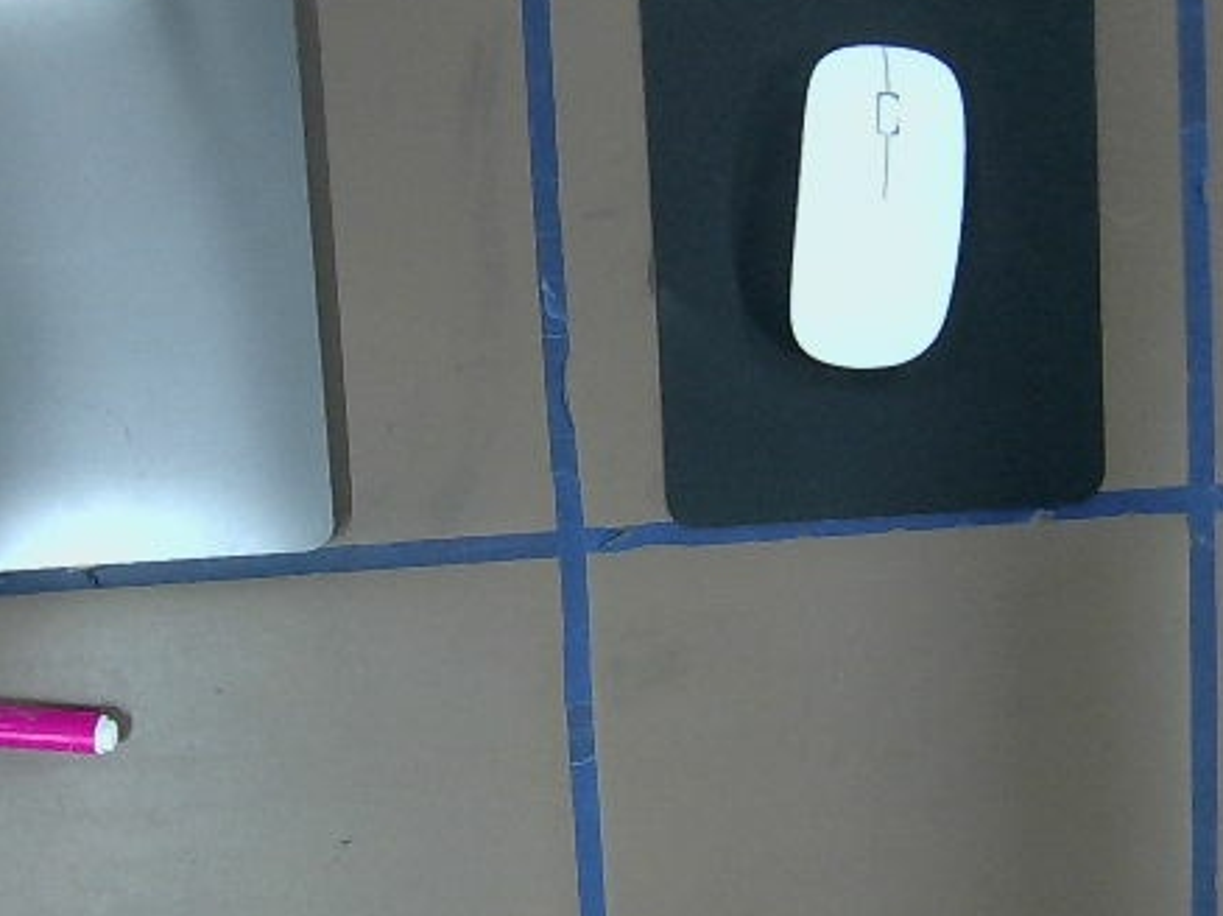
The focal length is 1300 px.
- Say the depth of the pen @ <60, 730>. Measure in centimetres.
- approx. 47.3cm
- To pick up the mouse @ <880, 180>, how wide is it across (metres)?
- approx. 0.057m
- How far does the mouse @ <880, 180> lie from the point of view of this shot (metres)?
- approx. 0.448m
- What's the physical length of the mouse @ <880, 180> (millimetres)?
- approx. 112mm
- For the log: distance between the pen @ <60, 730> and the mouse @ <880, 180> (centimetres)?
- approx. 35.1cm
